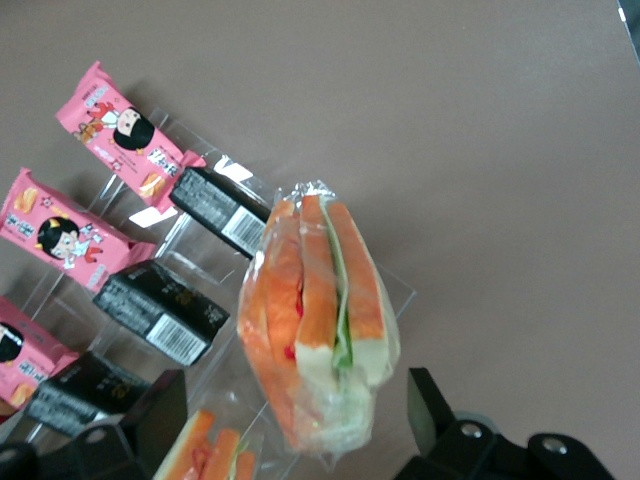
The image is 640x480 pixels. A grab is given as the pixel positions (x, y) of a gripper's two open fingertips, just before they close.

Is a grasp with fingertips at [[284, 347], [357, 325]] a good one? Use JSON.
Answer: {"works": false, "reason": "too_narrow"}

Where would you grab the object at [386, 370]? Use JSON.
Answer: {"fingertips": [[219, 353], [417, 306]]}

